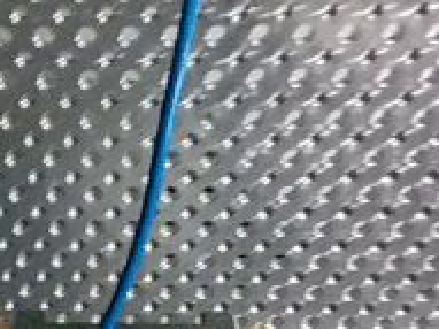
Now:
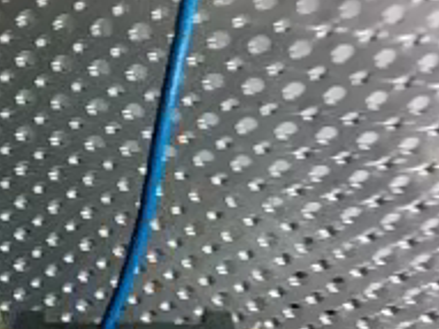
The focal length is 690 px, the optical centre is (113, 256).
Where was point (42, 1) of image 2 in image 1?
out of view
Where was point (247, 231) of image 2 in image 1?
[67, 114]
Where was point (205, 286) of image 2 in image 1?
[36, 183]
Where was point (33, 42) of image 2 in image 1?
out of view
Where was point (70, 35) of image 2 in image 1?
out of view
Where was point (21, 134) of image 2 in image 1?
out of view
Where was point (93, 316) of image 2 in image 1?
out of view
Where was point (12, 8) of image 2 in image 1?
out of view
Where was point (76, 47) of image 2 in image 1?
out of view
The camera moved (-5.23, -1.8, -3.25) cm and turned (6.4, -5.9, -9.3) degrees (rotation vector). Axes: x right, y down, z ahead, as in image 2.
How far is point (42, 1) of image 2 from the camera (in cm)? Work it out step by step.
Same point in image 1: out of view, so can't triangulate
Estimated depth: about 35.6 cm
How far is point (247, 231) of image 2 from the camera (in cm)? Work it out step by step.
Same point in image 1: (67, 114)
Lens distortion: small
With the camera's turn undone = (67, 114) rotated by (-6.4, 5.9, 9.3) degrees = (155, 193)
Disparity in x = 155 - 247 = -92 px
Pixels from centre = 155 - 113 = 42 px
Depth = (focal length * move right - pixels from centre * move ahead) / disparity = (690 * (-5.23) - 42 * (-3.25)) / (-92) = (-3608.7 - (-136.5)) / (-92) = -3472.2 / (-92) = 37.7 cm
